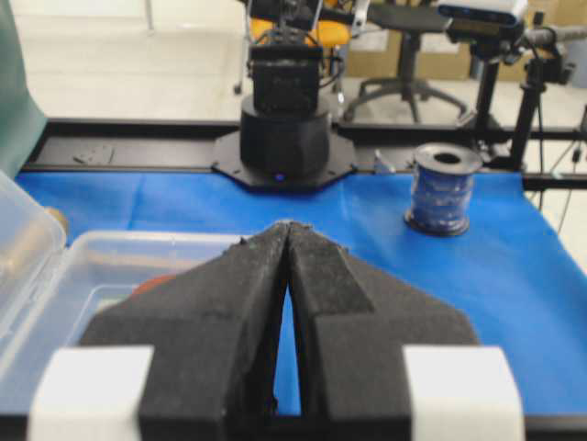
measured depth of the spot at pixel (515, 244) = 0.630 meters
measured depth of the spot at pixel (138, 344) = 0.085 meters
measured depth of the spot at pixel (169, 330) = 0.088 meters
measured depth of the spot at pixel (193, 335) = 0.086 meters
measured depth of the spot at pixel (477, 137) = 0.826 meters
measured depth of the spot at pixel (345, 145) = 0.797 meters
